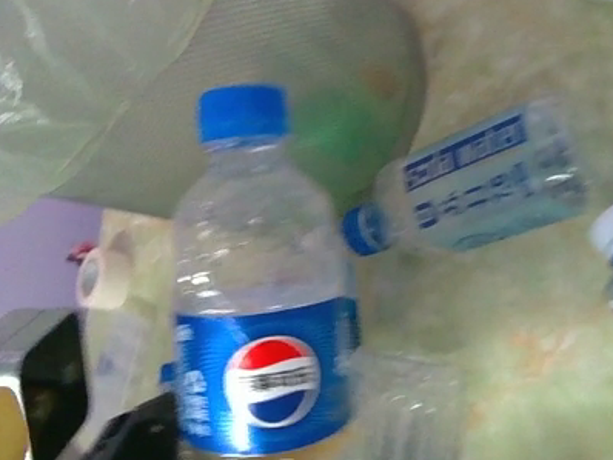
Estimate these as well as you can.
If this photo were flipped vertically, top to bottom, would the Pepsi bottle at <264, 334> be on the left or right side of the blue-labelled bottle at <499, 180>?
Left

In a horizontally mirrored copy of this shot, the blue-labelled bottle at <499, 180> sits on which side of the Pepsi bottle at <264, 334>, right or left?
Left

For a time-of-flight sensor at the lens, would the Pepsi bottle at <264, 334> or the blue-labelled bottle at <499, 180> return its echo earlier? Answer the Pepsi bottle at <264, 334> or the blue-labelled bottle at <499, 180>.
The Pepsi bottle

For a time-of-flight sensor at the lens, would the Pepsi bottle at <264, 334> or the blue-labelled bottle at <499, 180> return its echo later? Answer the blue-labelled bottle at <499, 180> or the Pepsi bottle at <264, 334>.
The blue-labelled bottle

